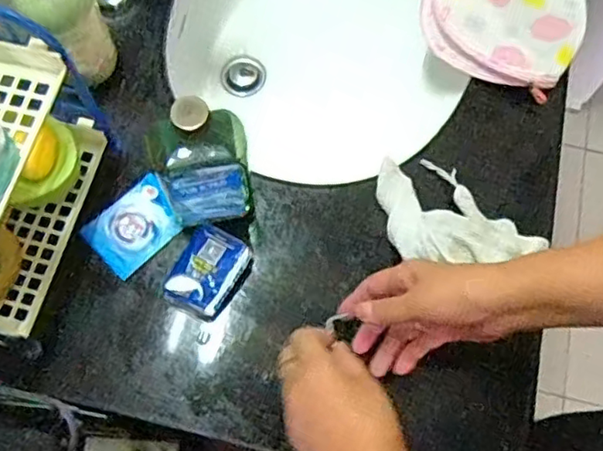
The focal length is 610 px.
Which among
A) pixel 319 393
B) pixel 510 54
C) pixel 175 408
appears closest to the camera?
pixel 319 393

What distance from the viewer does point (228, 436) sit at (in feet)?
1.779

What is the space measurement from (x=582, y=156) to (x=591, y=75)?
7.92 inches

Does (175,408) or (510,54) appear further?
(510,54)

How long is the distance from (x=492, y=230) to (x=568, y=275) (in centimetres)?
15.8

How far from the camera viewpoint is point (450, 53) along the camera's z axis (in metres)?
0.682

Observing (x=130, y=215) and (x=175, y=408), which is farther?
(x=130, y=215)

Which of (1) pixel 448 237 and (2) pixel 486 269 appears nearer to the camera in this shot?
(2) pixel 486 269

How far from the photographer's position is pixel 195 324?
57.6cm

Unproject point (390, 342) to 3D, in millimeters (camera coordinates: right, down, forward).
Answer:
(78, 104, 536)

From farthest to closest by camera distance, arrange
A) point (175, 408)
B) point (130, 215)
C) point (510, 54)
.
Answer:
1. point (510, 54)
2. point (130, 215)
3. point (175, 408)

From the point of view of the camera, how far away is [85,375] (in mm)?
556

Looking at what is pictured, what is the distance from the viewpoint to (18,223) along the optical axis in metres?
0.579

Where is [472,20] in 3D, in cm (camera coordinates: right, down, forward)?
(19.5, -23.4, 69.2)

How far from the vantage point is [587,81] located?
145.1cm

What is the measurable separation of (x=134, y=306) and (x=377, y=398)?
262mm

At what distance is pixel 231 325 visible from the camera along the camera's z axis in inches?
22.67

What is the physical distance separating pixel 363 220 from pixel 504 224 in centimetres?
13.8

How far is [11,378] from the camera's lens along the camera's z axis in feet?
1.779

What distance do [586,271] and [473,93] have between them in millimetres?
304

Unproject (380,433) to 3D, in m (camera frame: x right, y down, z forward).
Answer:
(0.054, 0.143, 0.415)

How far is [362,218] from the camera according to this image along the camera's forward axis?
2.028ft

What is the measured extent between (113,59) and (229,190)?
229mm
